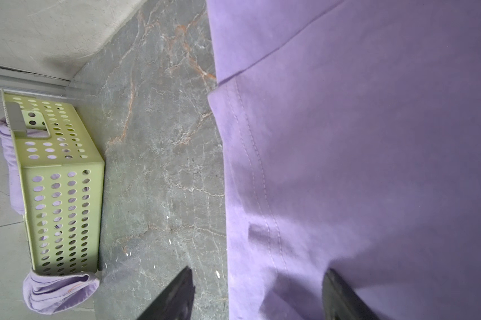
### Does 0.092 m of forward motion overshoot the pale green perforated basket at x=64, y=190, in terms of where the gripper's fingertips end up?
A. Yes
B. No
B.

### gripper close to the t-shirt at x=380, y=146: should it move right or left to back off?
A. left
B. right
A.

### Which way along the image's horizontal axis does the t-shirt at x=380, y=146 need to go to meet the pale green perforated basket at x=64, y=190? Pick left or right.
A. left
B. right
A.

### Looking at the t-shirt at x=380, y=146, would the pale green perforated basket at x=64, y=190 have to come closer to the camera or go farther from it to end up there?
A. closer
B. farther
A.

